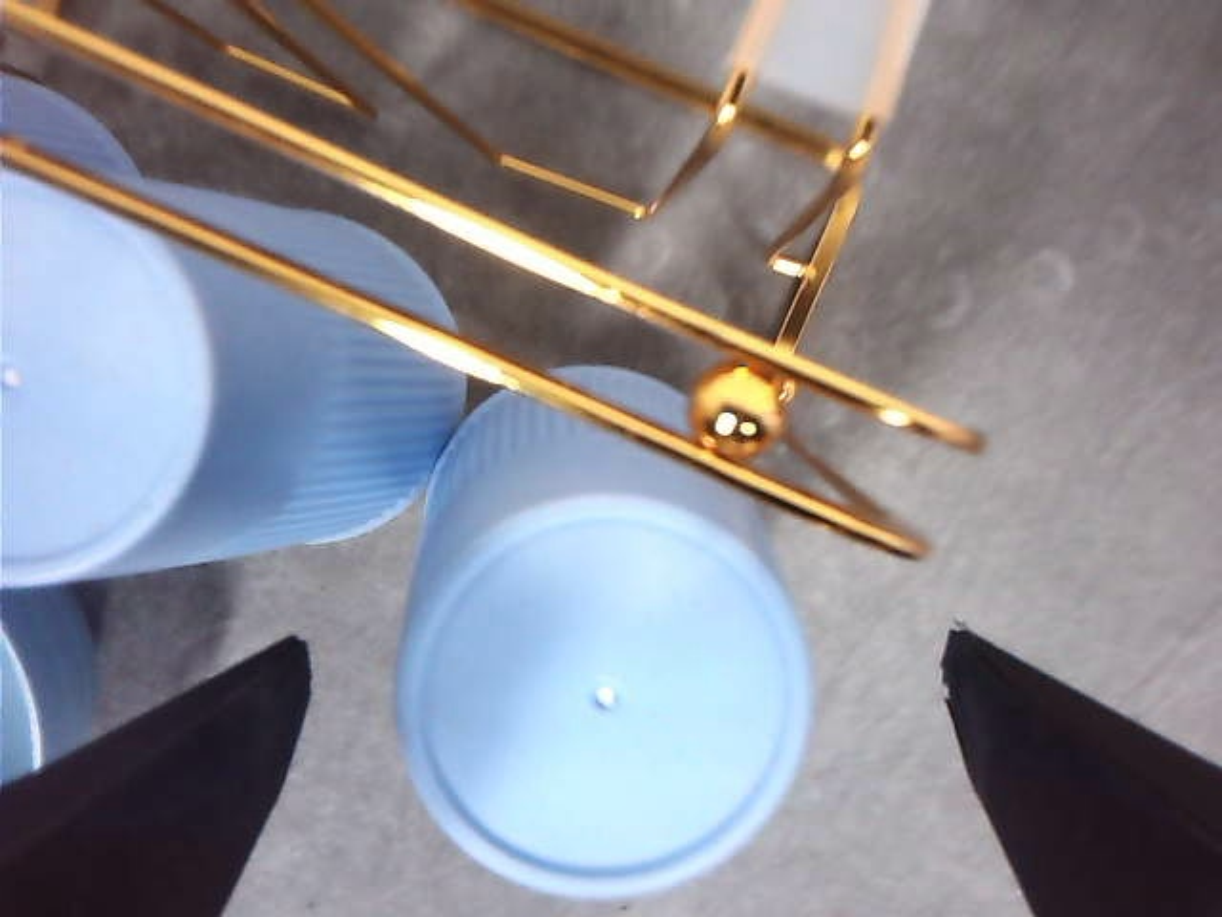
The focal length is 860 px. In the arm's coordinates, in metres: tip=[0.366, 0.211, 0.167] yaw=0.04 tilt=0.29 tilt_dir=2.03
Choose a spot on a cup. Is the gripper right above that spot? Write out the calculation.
Cup: pixel (604, 669)
Where the gripper would land: (633, 662)
Error right in the picture ≈ -0.003 m
Error up in the picture ≈ 0.002 m
Picture right, in the arm's axes = (cos(yaw), sin(yaw)) = (cos(0.04), sin(0.04)) = (0.999, 0.040)
Picture up, in the arm's axes = (-sin(yaw), cos(yaw)) = (-0.040, 0.999)
Move = error right * picture right + error up * picture up = -0.003 * (0.999, 0.040) + 0.002 * (-0.040, 0.999) = (-0.003, 0.002) m
Goal = tip + move = (0.366, 0.211) + (-0.003, 0.002) = (0.363, 0.213) m
Length of the move = sqrt((-0.003)^2 + 0.002^2) = 0.004 m
Lined up (within 0.02 m)? 0.004 < 0.02, so yes
